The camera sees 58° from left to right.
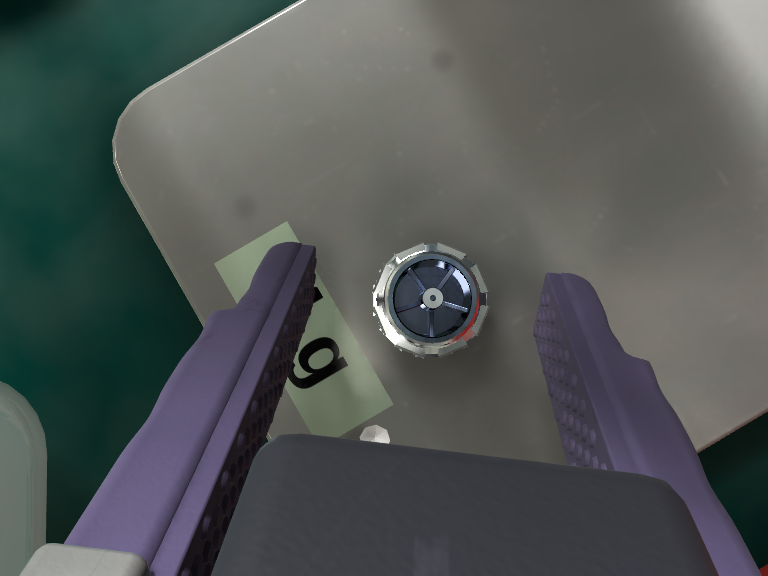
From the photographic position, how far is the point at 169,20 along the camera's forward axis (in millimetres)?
218

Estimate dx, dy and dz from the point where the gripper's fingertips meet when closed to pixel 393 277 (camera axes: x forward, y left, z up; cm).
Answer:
(0.5, 0.8, 0.3)

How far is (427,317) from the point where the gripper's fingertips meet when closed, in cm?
1.8

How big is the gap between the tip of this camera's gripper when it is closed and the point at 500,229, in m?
0.04

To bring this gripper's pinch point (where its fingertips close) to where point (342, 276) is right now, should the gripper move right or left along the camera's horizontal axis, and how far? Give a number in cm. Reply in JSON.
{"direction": "left", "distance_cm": 2.2}

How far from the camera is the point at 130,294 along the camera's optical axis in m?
0.21

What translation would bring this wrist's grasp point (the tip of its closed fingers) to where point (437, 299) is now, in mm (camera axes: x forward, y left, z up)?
(2, -3, -3)

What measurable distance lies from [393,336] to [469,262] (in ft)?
0.09

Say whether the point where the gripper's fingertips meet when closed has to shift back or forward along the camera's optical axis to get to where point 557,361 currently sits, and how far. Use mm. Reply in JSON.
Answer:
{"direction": "back", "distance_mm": 29}

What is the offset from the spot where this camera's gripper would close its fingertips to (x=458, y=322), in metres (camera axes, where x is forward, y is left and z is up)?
(0.013, -0.009, -0.009)

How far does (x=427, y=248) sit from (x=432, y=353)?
2.7cm

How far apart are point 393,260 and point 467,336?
0.090 ft

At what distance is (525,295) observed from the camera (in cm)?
19.4

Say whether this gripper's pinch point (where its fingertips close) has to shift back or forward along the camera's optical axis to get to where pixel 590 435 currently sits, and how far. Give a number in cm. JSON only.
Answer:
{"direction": "back", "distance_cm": 5.7}

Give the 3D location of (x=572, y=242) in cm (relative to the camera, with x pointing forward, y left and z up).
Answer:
(19.4, -5.3, 1.3)

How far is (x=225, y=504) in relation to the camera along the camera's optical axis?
3.74 inches

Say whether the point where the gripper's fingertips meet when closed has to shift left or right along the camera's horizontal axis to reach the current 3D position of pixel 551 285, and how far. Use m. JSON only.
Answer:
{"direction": "right", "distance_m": 0.028}

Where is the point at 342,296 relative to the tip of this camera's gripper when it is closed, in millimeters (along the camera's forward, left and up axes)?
(26, 22, -2)

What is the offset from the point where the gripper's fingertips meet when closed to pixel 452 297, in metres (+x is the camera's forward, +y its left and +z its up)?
(0.018, -0.008, -0.002)

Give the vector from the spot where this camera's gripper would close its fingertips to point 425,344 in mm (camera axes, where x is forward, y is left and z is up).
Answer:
(6, 0, -14)
